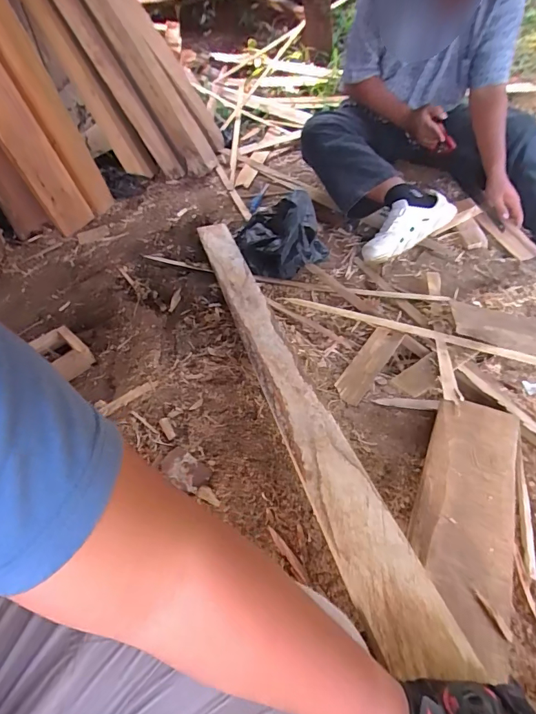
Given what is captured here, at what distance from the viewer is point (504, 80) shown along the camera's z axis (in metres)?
1.177

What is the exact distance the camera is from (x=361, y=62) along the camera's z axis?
1253 millimetres

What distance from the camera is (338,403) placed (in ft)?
2.502

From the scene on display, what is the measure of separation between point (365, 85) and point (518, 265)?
699 mm

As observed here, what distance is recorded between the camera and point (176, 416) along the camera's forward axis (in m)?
0.771

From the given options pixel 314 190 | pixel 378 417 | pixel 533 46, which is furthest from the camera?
pixel 533 46

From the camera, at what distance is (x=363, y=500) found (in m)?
0.543

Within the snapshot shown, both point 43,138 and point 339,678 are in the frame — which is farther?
point 43,138

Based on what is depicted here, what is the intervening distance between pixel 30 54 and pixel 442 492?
1608 millimetres

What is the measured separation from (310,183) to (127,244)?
646mm

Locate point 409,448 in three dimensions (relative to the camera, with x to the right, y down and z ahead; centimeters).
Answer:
(23.6, 15.2, 68.8)

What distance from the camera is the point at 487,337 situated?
78.7 centimetres

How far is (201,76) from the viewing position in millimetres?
2442

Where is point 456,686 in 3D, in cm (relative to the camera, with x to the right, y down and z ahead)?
(16.7, 29.2, 36.7)

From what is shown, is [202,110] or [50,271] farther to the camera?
[202,110]

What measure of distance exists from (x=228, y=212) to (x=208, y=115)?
2.528 ft

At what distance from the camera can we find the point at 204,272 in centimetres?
109.0

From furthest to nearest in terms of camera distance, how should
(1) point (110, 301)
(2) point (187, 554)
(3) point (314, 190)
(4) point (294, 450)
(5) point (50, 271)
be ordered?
(3) point (314, 190) > (5) point (50, 271) > (1) point (110, 301) > (4) point (294, 450) > (2) point (187, 554)

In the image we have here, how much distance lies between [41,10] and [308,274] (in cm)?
142.5

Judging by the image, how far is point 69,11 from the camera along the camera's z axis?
4.781 feet

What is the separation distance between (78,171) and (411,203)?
41.84 inches

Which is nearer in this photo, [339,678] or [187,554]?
[187,554]

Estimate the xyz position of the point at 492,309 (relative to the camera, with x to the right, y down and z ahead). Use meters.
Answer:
(0.469, -0.099, 0.864)
